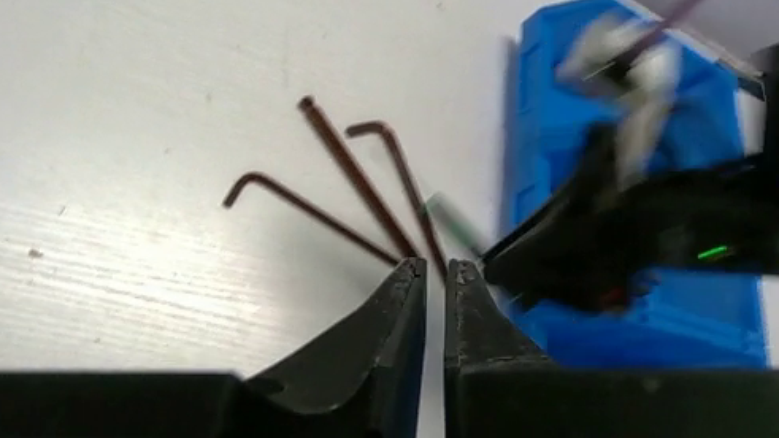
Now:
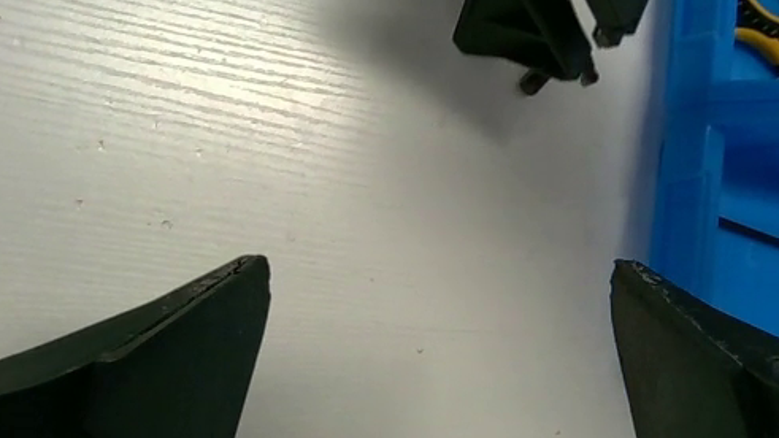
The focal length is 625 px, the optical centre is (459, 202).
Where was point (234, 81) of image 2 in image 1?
[196, 296]
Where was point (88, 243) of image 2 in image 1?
hidden
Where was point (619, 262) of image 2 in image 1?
on the gripper
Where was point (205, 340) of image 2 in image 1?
on the gripper
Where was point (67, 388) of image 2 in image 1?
on the gripper
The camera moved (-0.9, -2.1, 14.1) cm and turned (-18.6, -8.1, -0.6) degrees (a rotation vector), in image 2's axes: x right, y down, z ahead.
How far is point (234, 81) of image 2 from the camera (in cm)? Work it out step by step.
In image 1: (196, 296)
Lens distortion: small
With the camera's turn undone = (196, 296) rotated by (18.6, 8.1, 0.6) degrees = (295, 89)
Disparity in x = 295 - 234 = 61 px
Pixels from centre = 295 - 459 = -164 px
Depth = (focal length * move right - pixels from centre * move ahead) / disparity = (625 * (-0.9) - (-164) * 14.1) / 61 = (-562.5 - (-2312.4)) / 61 = 1749.9 / 61 = 28.7 cm
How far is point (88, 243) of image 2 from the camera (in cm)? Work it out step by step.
In image 1: hidden, so can't triangulate
Depth ~ 25.8 cm
